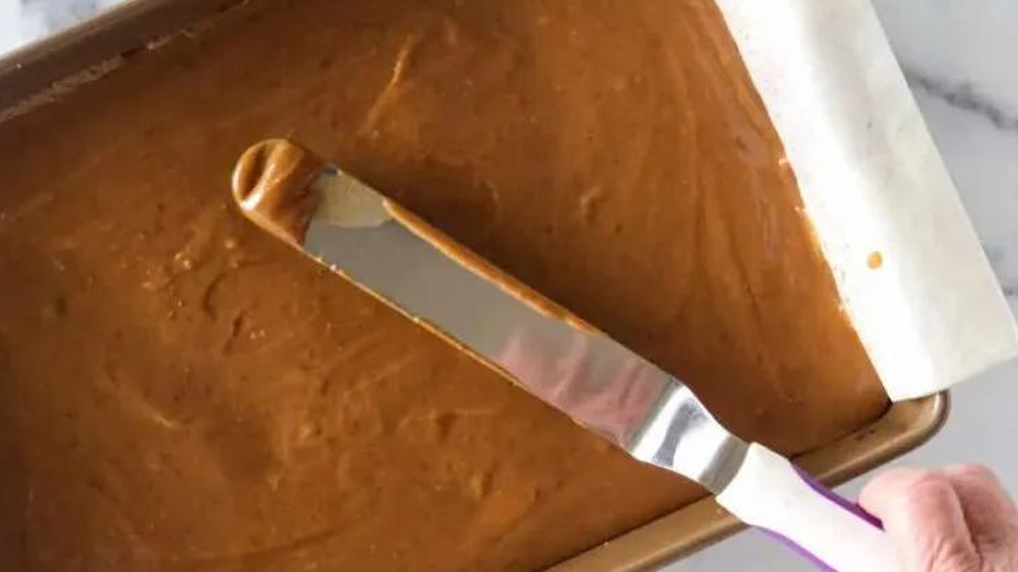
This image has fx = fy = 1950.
[INFO] the metal spatula neck width (real): 23 millimeters.
[INFO] the metal spatula neck range from camera: 622 millimeters.
